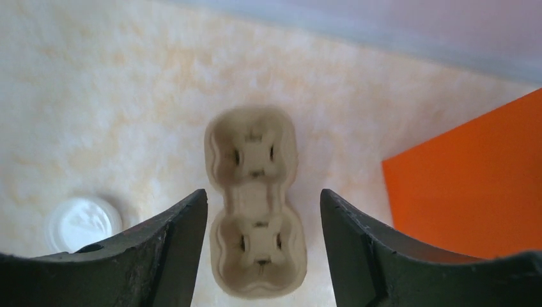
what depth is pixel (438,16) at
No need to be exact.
Seen from the camera, pixel (438,16) lies at a depth of 0.37 m.

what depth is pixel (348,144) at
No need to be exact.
Seen from the camera, pixel (348,144) lies at a depth of 0.40 m.

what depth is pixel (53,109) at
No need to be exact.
Seen from the camera, pixel (53,109) lies at a depth of 0.43 m.

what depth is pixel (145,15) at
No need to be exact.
Seen from the camera, pixel (145,15) lies at a depth of 0.45 m.

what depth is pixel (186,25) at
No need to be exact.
Seen from the camera, pixel (186,25) lies at a depth of 0.44 m.

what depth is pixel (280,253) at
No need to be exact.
Seen from the camera, pixel (280,253) lies at a depth of 0.34 m.

